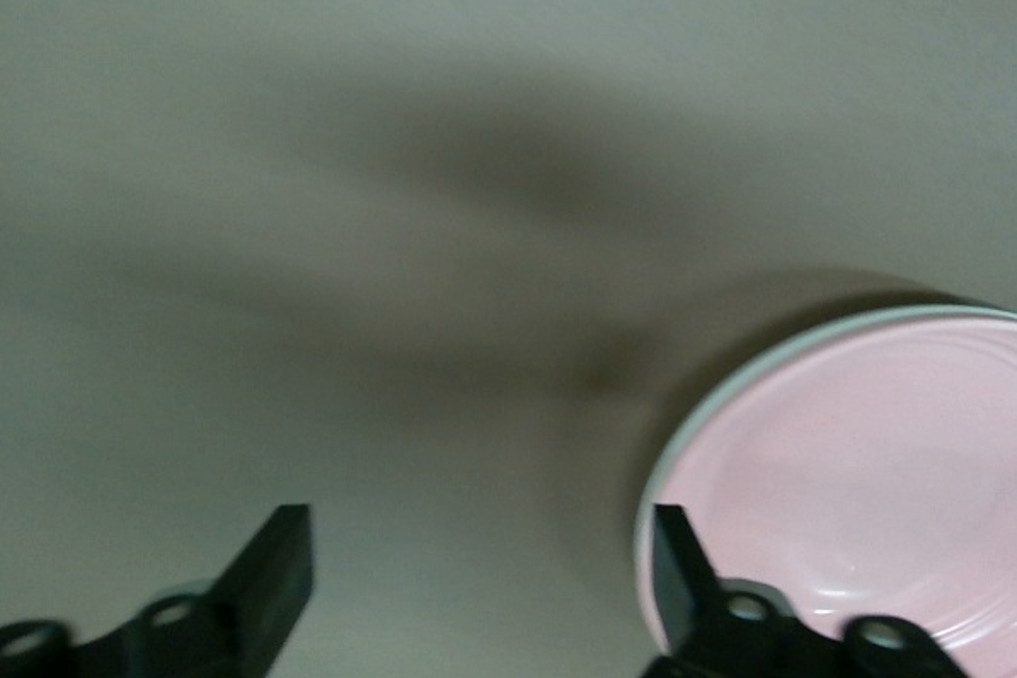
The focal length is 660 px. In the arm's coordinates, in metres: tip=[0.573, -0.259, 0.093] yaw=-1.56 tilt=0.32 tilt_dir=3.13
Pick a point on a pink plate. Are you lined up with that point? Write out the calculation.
Pink plate: at (871, 469)
Spot straight below the gripper: (497, 343)
Error right in the image ≈ 0.146 m
Error up in the image ≈ -0.054 m
Image right, in the arm's axes = (cos(yaw), sin(yaw)) = (cos(-1.56), sin(-1.56)) = (0.011, -1.000)
Image up, in the arm's axes = (-sin(yaw), cos(yaw)) = (1.000, 0.011)
Move = error right · image right + error up · image up = 0.146 · (0.011, -1.000) + (-0.054) · (1.000, 0.011) = (-0.052, -0.147) m
Target = tip + move = (0.573, -0.259) + (-0.052, -0.147) = (0.521, -0.406) m
Length of the move = √((-0.052)² + (-0.147)²) = 0.156 m
Lined up (within 0.02 m)? 0.156 ≥ 0.02, so no
